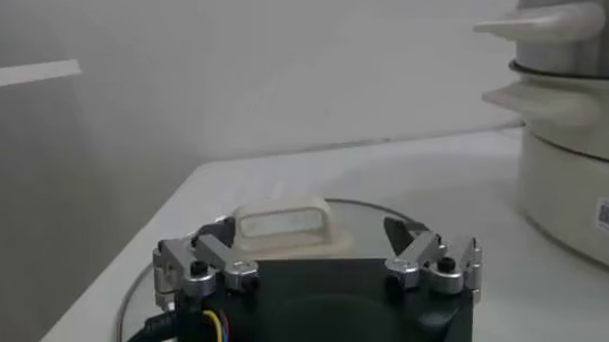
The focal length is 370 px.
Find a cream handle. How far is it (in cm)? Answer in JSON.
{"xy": [566, 108], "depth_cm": 25.6}
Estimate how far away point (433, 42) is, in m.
0.619
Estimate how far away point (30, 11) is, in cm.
65.4
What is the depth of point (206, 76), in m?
0.663
